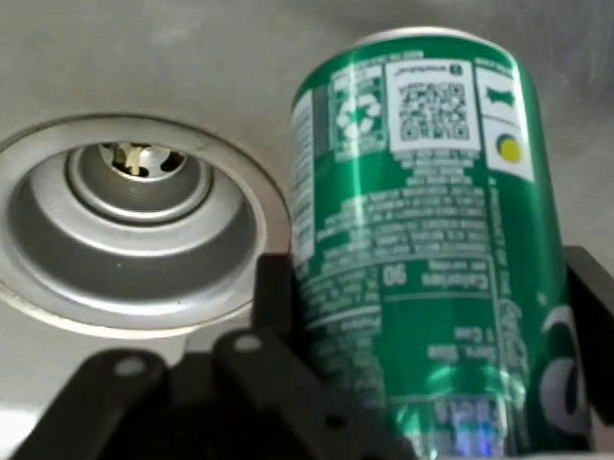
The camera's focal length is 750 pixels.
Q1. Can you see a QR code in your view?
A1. Yes, there is one.

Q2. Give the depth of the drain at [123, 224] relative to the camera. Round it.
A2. 0.31 metres from the camera.

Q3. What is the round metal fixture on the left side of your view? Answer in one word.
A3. Drain

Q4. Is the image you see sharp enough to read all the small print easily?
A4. No, the picture is a bit soft and grainy, so the small print is blurry.

